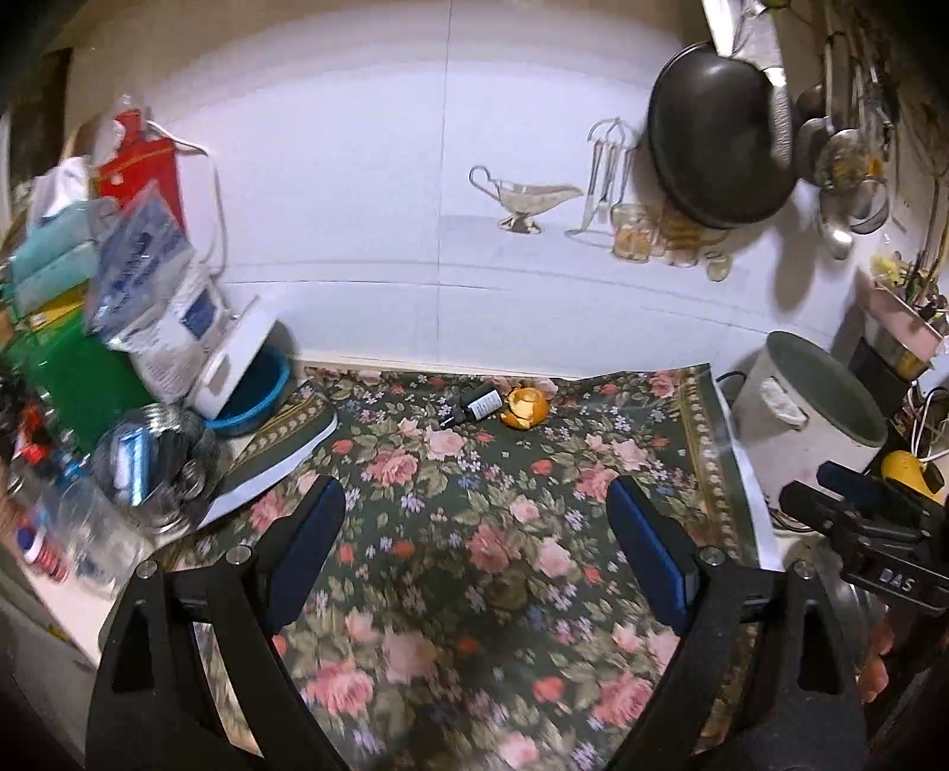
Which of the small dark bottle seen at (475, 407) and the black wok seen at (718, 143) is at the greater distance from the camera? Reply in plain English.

My answer is the small dark bottle.

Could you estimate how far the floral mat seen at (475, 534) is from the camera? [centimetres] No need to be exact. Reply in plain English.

About 38 centimetres from the camera.

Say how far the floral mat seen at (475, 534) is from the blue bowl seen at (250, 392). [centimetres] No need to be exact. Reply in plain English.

It comes to 37 centimetres.

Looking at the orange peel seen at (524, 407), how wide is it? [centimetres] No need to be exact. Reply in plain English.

Something like 6 centimetres.

